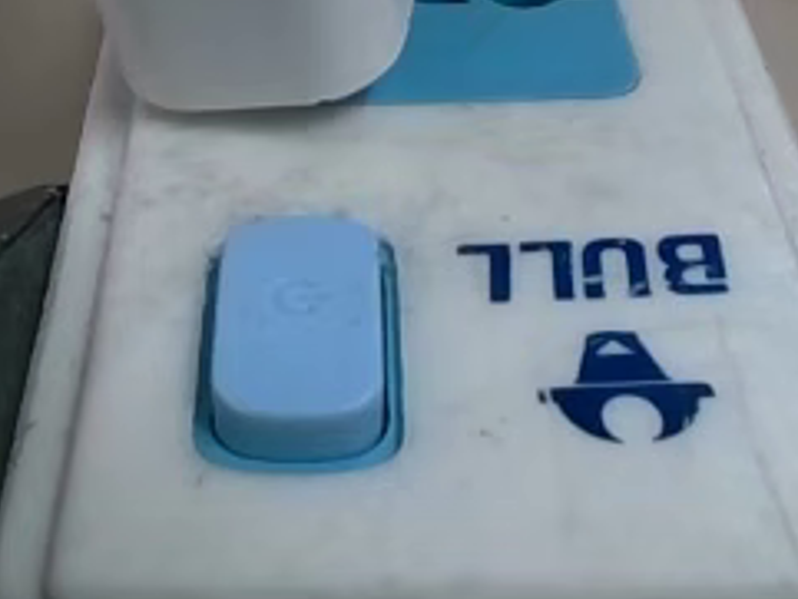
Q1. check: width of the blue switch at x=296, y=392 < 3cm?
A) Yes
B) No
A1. A

